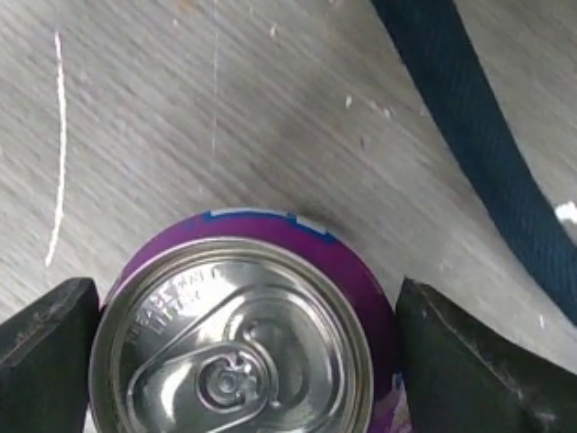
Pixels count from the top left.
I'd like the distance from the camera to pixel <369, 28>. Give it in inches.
9.4 inches
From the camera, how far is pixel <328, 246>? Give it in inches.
5.4 inches
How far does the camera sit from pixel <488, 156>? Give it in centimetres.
24.3 centimetres
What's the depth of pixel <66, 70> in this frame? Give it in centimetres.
24.2 centimetres
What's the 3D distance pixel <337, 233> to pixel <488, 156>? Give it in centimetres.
5.6 centimetres
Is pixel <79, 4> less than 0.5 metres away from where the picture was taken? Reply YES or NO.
YES
